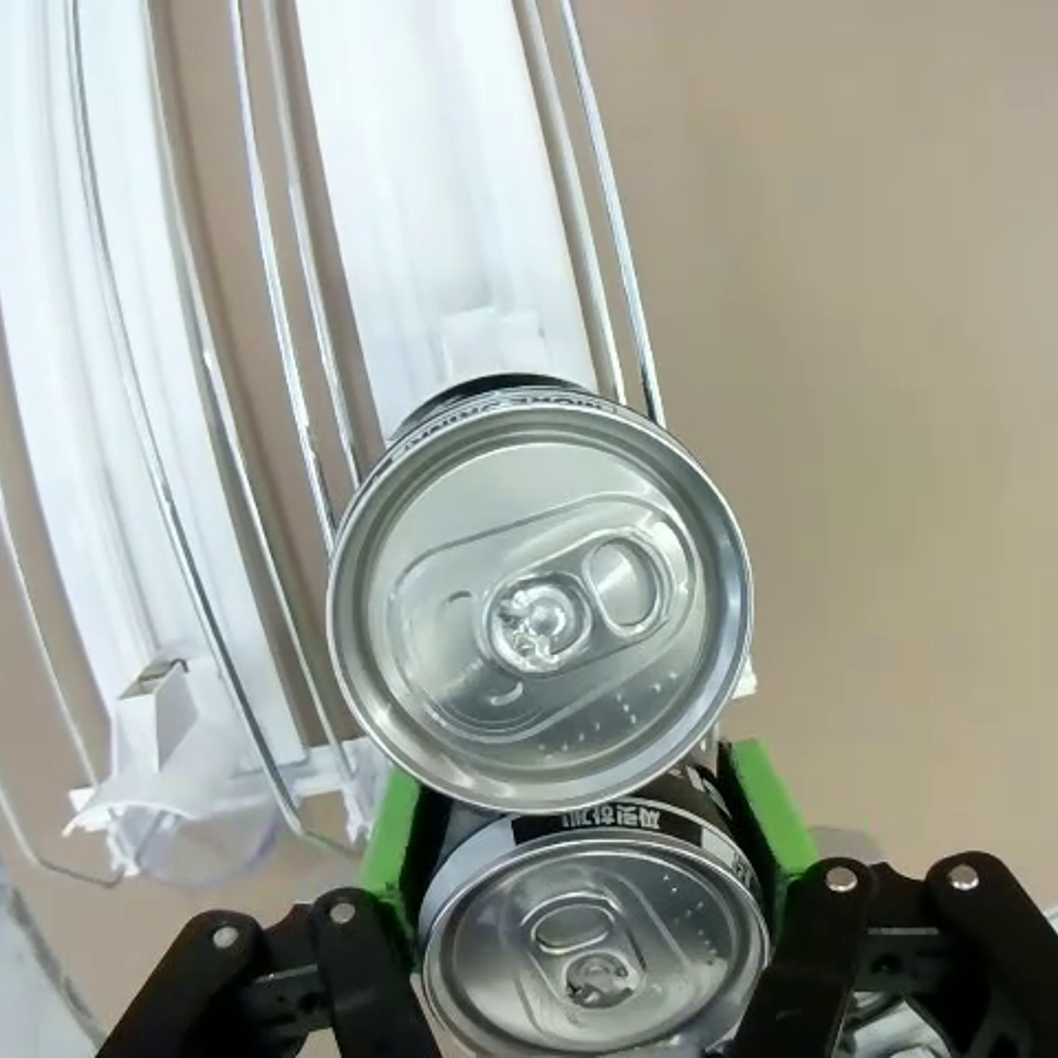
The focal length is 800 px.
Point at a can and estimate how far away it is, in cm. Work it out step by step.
Location: (538, 596)
Edges: (349, 508), (727, 697)
Apparent size = √((727 − 349)² + (697 − 508)²) = 423 px
Real size ≈ 5.5 cm
Distance = focal length × real size ÷ apparent size = 800 × 5.5 ÷ 423 = 10.4 cm
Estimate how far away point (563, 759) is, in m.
0.105
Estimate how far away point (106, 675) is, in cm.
24.0
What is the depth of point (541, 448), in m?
0.101
